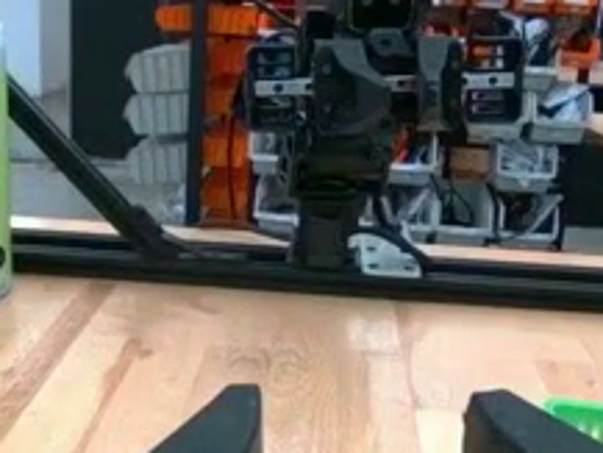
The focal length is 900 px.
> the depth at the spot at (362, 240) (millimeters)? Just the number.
797
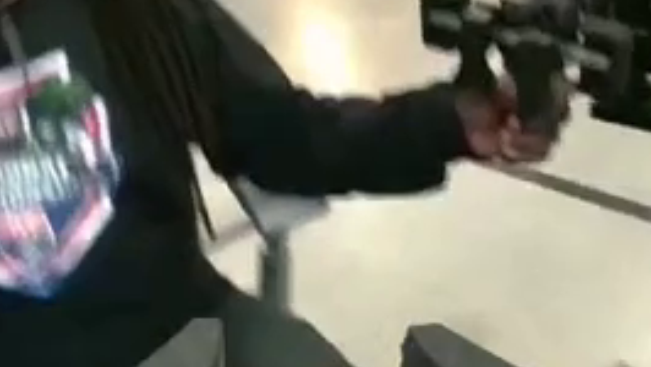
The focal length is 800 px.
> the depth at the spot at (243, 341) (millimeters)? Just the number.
845
